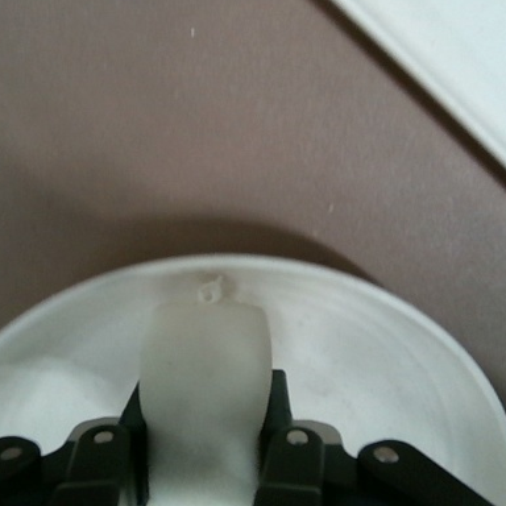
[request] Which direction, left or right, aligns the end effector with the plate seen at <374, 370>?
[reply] right
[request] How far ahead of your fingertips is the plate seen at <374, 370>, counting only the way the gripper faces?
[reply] 0.014 m
